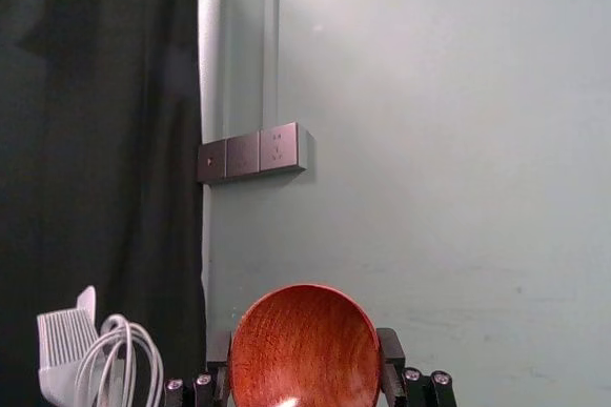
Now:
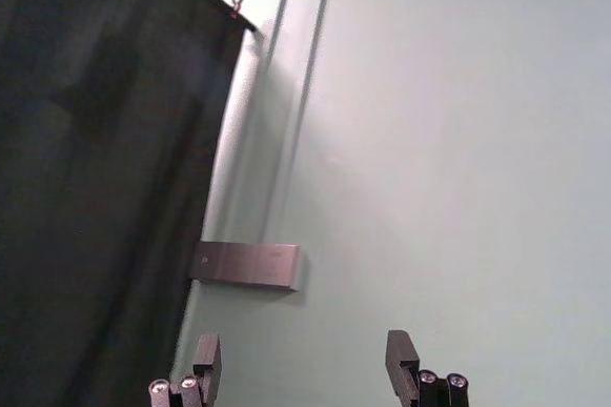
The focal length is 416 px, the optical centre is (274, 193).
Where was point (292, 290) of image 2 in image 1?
[301, 169]
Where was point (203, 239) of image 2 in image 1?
[204, 142]
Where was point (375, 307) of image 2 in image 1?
[387, 163]
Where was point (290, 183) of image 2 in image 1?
[279, 64]
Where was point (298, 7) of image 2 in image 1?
out of view
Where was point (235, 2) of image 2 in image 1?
out of view
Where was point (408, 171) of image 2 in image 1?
[399, 17]
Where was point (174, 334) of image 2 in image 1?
[195, 239]
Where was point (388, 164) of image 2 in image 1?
[377, 15]
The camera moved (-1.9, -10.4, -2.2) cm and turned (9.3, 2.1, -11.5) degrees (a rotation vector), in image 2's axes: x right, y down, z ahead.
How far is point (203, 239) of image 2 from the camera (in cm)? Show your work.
In image 1: (204, 142)
Lens distortion: small
With the camera's turn undone = (204, 142) rotated by (-9.3, -2.1, 11.5) degrees = (194, 195)
Shift in y = 195 - 239 = -44 px
Pixels from centre = 195 - 193 = 2 px
Depth = (focal length * move down - pixels from centre * move ahead) / shift = (416 * (-10.4) - 2 * (-2.2)) / (-44) = (-4326.4 - (-4.4)) / (-44) = -4322 / (-44) = 98.2 cm
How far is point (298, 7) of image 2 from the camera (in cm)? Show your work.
In image 1: out of view, so can't triangulate
Depth: about 113.5 cm
